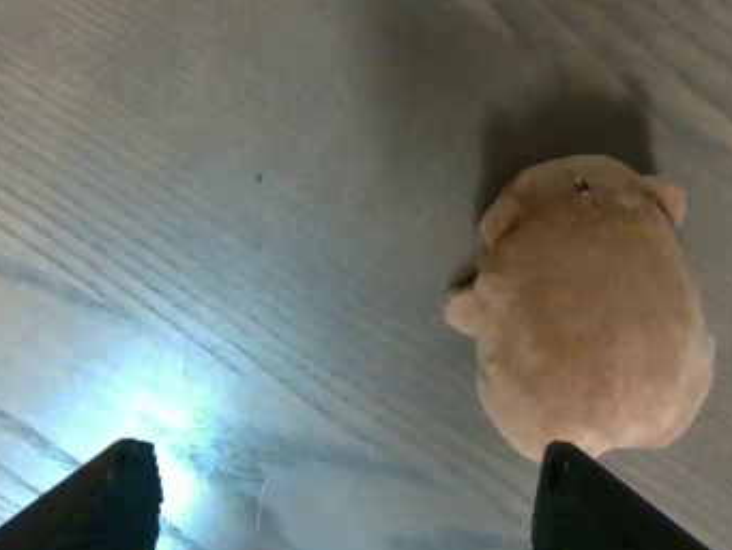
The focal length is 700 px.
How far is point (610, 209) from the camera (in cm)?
22.7
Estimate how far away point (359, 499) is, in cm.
30.3
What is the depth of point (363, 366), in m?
0.300
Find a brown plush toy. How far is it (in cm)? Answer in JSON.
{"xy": [576, 308], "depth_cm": 22.0}
